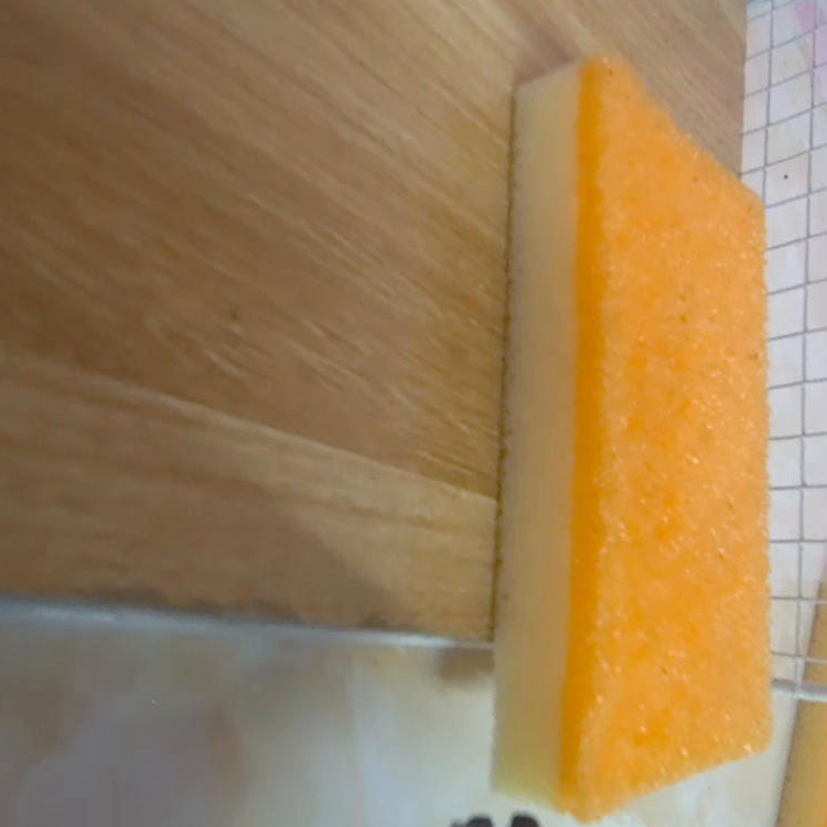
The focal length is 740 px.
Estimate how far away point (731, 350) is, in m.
0.159
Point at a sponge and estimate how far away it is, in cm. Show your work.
Pixel: (629, 622)
Edges: (632, 799), (638, 82)
Span in pixels = √((638 - 632)² + (799 - 82)²) = 717 px
Real span ≈ 11.7 cm
Distance from the camera = focal length · real span / span in pixels = 740 · 11.7 / 717 = 12.1 cm
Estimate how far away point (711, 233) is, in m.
0.156
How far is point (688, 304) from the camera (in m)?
0.145
